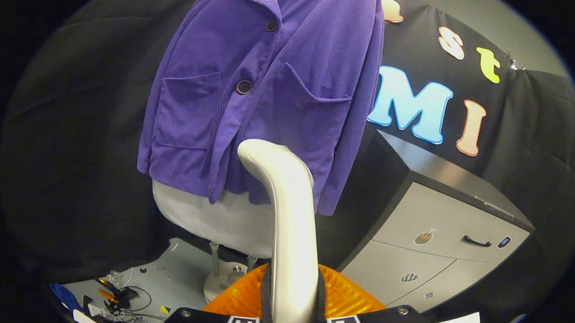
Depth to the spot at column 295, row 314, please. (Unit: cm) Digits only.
7.6
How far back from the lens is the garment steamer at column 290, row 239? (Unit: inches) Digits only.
4.5
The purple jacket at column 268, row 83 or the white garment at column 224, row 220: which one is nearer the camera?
purple jacket
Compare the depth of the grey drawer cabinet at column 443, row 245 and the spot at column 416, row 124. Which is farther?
spot at column 416, row 124
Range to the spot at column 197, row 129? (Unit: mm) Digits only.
291
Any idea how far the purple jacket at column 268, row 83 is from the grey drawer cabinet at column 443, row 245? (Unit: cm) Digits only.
43.8
